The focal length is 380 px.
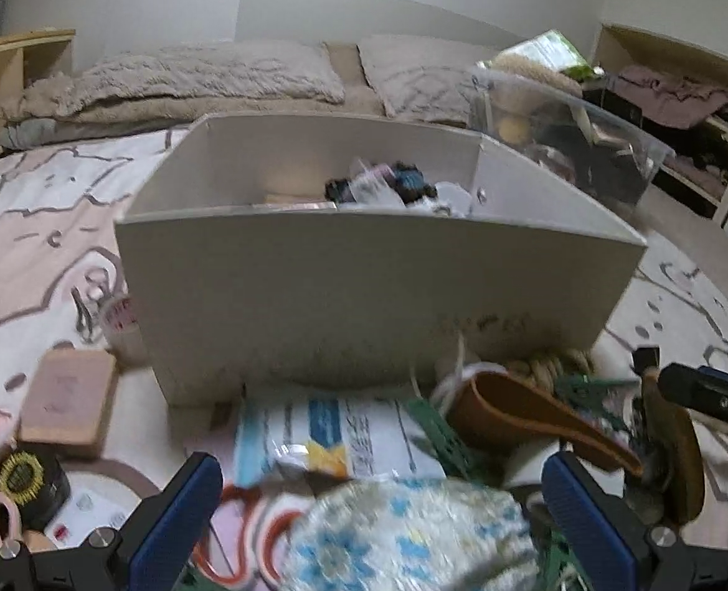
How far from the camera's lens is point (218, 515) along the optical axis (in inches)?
5.61

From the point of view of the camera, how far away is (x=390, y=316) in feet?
0.62

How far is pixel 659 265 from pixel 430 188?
1.560 ft

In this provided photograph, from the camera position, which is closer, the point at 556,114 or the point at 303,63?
the point at 556,114

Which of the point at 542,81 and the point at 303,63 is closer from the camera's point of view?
the point at 542,81

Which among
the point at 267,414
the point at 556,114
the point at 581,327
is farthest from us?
the point at 556,114

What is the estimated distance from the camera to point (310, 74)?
0.79 metres

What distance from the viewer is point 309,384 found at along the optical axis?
205 millimetres

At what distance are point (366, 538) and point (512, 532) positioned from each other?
61 millimetres

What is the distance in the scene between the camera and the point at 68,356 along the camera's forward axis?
0.625 ft

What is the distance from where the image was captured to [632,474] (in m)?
0.14

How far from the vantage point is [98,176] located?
45.2 centimetres

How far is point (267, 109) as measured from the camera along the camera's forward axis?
74.0 centimetres

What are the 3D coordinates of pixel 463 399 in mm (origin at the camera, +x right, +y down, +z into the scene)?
(44, 45, 160)

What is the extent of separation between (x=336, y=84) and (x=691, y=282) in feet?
2.74

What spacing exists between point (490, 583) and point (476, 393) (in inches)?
3.13

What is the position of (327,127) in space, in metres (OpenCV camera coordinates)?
(-0.038, -0.173, 0.365)

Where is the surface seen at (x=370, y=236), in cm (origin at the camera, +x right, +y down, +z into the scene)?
(0.3, -2.5, 16.0)

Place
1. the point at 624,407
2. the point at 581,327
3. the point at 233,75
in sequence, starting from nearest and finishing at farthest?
1. the point at 624,407
2. the point at 581,327
3. the point at 233,75

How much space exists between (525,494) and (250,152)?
0.37 metres

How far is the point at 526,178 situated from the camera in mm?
336

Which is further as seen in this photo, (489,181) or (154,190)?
(489,181)

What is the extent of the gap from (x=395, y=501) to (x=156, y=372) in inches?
5.38
